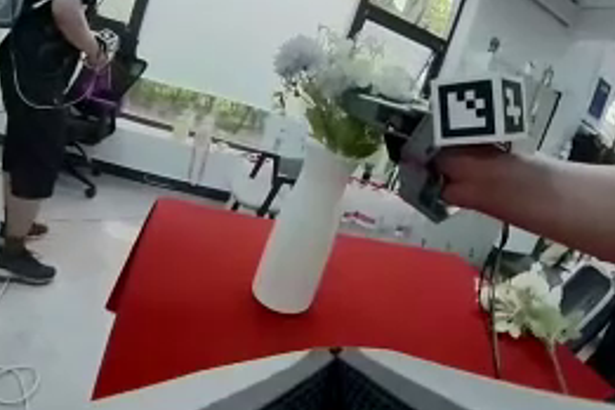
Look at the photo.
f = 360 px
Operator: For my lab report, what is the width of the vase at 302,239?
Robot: Maybe 7.7 centimeters.
